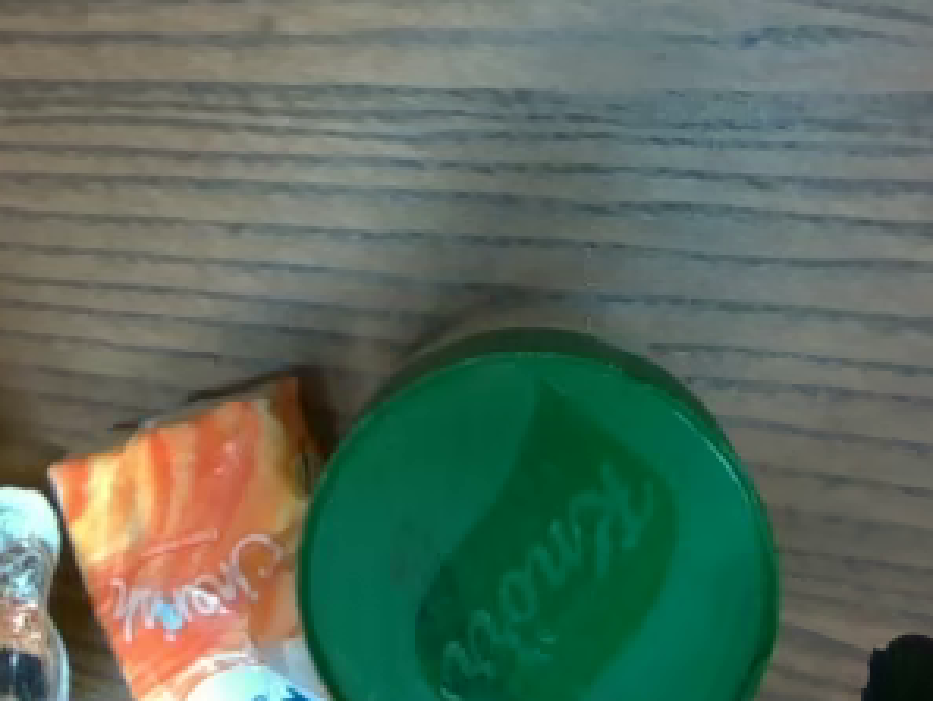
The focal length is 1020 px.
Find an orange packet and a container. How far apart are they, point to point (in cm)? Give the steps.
Orange packet: at (196, 573), depth ≈ 19.9 cm
Container: at (538, 570), depth ≈ 13.7 cm
Gap across the image ≈ 6.0 cm
Depth gap = 19.9 - 13.7 = 6.2 cm
Total distance = sqrt(gap across the image^2 + depth gap^2) = sqrt(6.0^2 + 6.2^2) = 8.6 cm
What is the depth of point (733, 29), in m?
0.208
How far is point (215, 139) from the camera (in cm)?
22.6
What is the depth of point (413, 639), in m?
0.140
